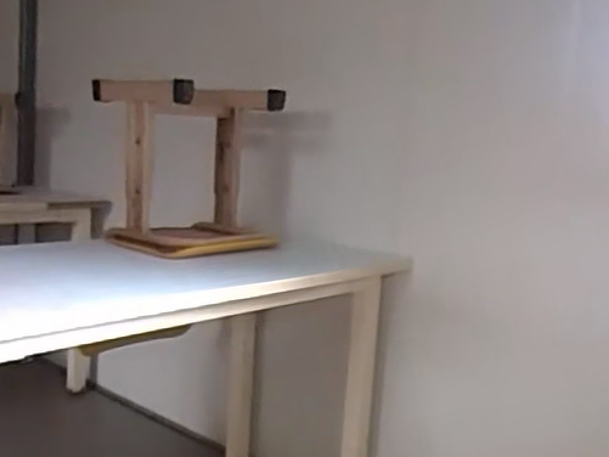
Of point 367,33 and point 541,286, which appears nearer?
point 367,33

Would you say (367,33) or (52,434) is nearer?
(367,33)

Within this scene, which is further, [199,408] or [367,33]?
[199,408]

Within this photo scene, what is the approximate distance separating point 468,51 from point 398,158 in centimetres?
36.7

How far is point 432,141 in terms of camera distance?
2.010m

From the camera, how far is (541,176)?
1.960 m

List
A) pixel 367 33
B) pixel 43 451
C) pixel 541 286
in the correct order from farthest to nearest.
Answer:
pixel 43 451, pixel 541 286, pixel 367 33

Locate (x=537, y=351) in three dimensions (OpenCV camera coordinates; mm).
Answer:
(659, 348, 2068)

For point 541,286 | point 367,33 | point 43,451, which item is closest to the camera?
point 367,33

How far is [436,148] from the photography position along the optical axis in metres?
2.021

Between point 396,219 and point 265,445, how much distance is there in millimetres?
771

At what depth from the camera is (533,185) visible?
197.7 cm

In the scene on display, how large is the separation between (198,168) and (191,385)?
72.8 cm

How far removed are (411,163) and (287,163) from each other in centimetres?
36.9

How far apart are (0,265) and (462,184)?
1212mm

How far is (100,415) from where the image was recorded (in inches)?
96.16

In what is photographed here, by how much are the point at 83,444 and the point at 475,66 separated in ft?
5.383

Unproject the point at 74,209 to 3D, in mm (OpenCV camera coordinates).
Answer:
(-821, -67, 2623)

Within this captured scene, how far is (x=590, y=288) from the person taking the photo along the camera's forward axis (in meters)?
1.997

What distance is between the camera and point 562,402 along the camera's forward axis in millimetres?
2009

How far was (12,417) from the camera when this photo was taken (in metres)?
2.345

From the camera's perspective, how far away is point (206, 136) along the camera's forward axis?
1921 millimetres

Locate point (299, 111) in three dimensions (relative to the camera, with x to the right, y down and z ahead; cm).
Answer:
(-1.4, -32.9, 205.6)
